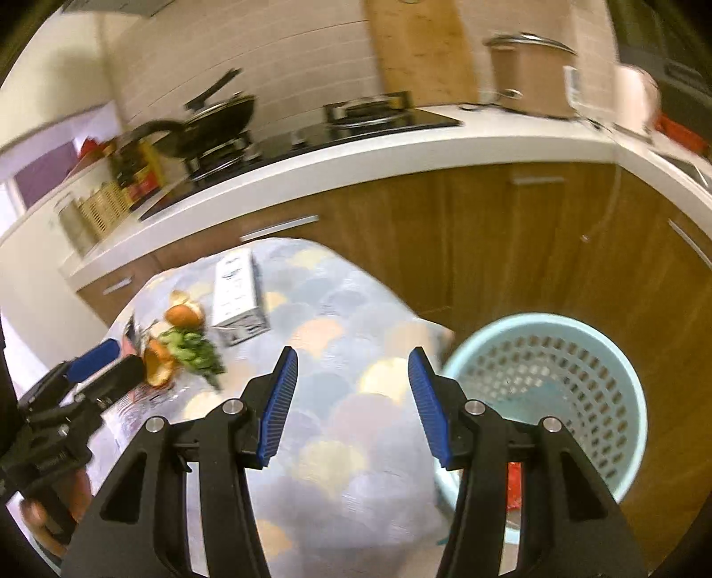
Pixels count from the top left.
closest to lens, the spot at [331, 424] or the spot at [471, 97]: the spot at [331, 424]
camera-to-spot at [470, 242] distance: 51.2 centimeters
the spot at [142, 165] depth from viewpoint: 71.3 centimeters
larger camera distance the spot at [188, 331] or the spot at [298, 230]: the spot at [298, 230]
